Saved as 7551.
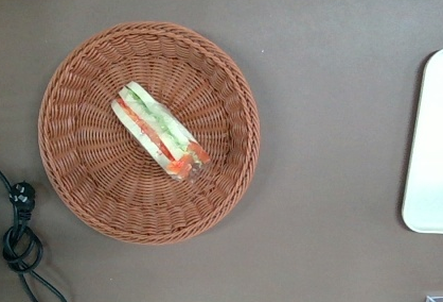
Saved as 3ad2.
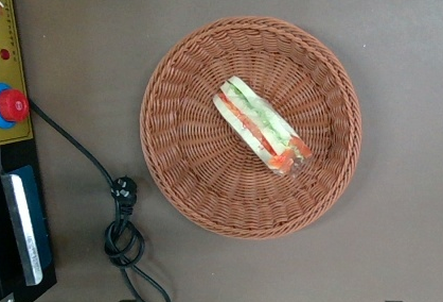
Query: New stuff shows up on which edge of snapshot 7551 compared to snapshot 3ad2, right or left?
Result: right
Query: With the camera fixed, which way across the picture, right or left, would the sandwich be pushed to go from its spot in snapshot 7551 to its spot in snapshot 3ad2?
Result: right
